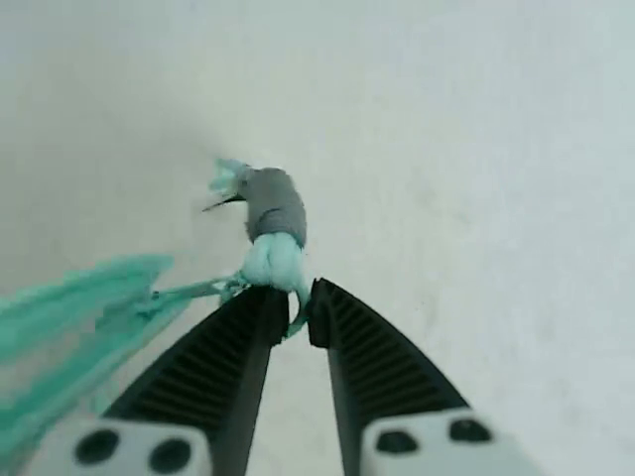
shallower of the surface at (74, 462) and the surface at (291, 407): The surface at (74, 462)
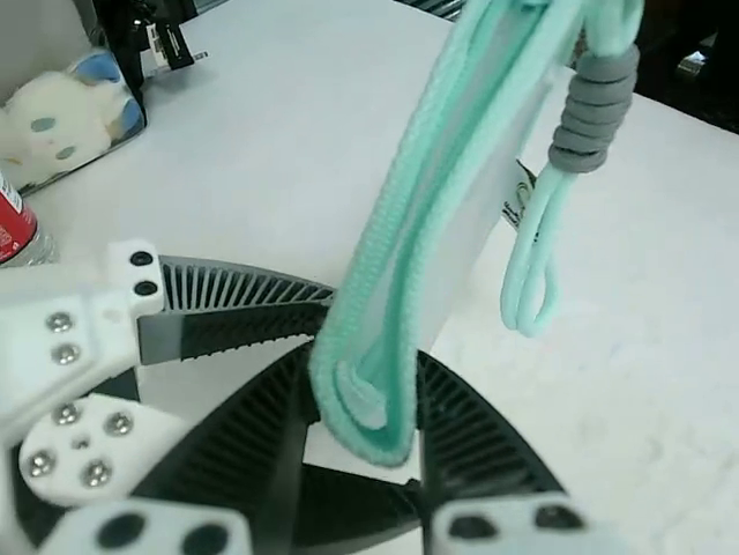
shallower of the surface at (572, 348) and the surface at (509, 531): The surface at (509, 531)
